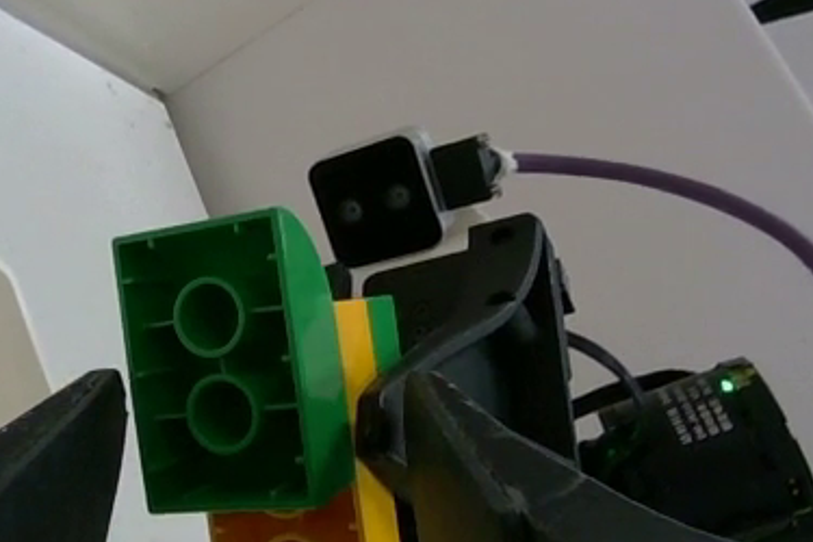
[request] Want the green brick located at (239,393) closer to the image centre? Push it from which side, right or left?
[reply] left
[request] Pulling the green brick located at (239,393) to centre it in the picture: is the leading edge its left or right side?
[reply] right
